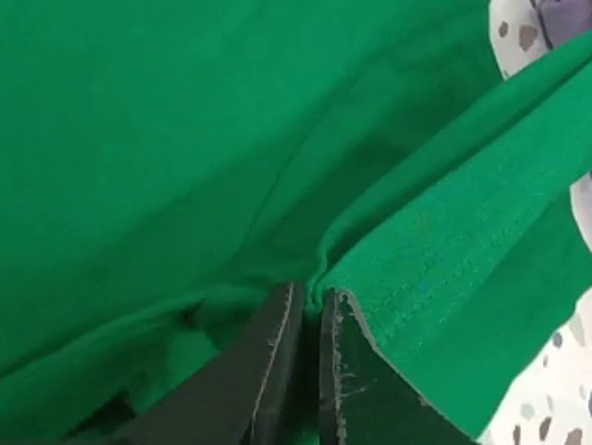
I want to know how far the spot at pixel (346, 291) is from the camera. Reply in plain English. Along the camera's viewing axis, the spot at pixel (346, 291) is 140 mm out.
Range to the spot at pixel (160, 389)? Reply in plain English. From the viewpoint of this photo, the spot at pixel (160, 389) is 185 mm away.
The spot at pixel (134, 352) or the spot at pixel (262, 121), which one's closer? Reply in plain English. Looking at the spot at pixel (262, 121) and the spot at pixel (134, 352), what sits nearer the lens is the spot at pixel (134, 352).
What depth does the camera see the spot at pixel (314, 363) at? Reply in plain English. From the lens, the spot at pixel (314, 363) is about 103 mm away.
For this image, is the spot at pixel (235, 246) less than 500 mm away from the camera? Yes
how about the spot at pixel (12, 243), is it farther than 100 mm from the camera Yes
